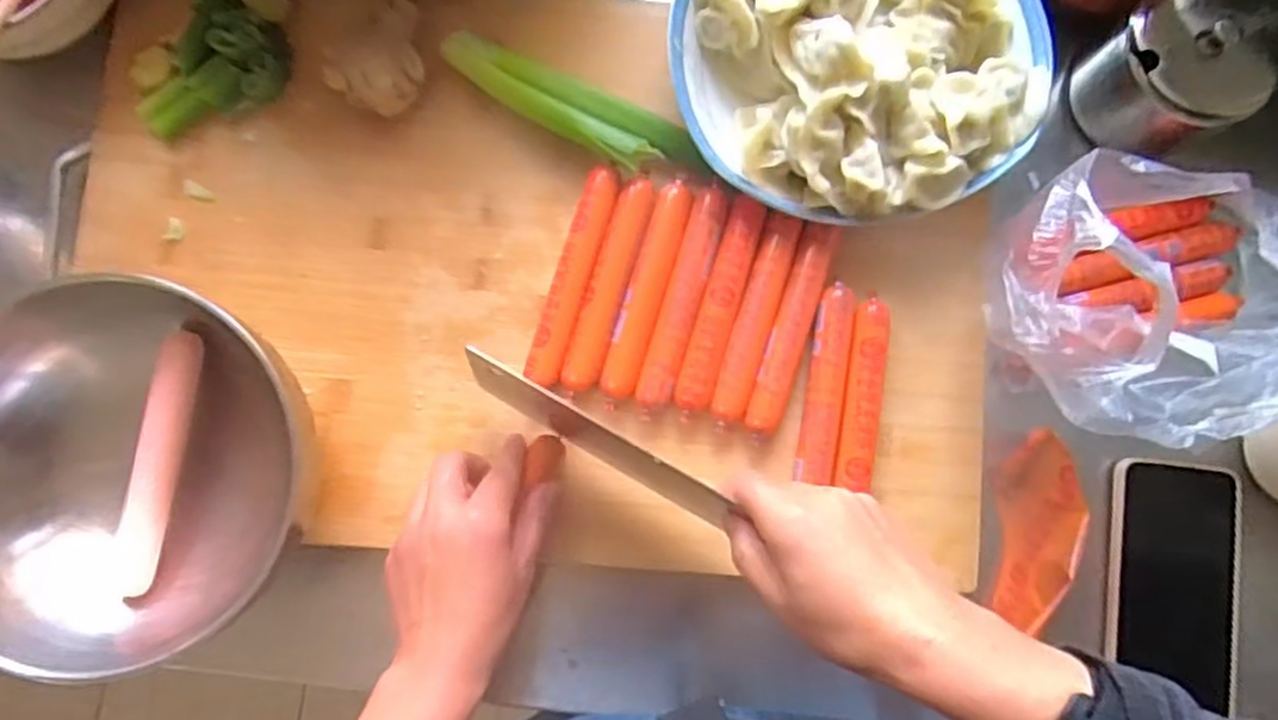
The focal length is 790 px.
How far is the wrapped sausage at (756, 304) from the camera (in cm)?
47.5
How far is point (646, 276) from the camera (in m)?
0.465
